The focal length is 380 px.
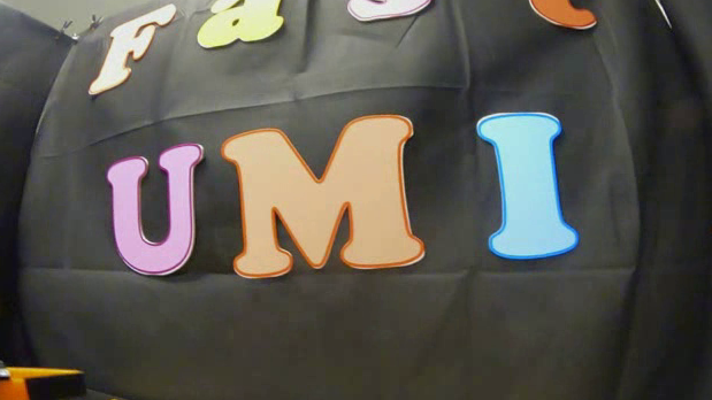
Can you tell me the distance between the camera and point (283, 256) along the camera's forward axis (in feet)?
2.208

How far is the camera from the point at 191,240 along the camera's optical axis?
713 millimetres

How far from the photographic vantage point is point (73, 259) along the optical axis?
766 mm

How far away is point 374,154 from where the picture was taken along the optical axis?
2.227ft

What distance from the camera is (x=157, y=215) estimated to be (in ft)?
2.440

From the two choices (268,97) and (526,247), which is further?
(268,97)

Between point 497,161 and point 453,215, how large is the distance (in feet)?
0.449

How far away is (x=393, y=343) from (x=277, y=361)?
228 mm

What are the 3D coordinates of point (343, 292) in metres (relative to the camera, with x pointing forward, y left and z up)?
(0.647, 0.022, -0.182)

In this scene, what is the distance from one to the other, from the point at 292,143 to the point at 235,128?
0.137 m

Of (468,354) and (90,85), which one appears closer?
(468,354)

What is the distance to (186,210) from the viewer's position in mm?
724

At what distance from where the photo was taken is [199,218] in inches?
28.25

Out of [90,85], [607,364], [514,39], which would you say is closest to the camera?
[607,364]

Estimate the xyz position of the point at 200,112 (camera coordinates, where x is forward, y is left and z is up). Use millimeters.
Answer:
(765, 332, 233)

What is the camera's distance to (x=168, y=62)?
0.819m

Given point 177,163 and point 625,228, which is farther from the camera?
point 177,163

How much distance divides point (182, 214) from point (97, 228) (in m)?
0.278

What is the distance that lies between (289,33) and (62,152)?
717 millimetres

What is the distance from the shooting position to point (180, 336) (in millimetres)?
683

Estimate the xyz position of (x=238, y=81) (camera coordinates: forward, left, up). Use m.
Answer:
(0.767, 0.250, 0.305)

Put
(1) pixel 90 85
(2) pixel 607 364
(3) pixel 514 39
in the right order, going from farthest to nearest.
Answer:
(1) pixel 90 85
(3) pixel 514 39
(2) pixel 607 364

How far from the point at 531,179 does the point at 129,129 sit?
34.94 inches
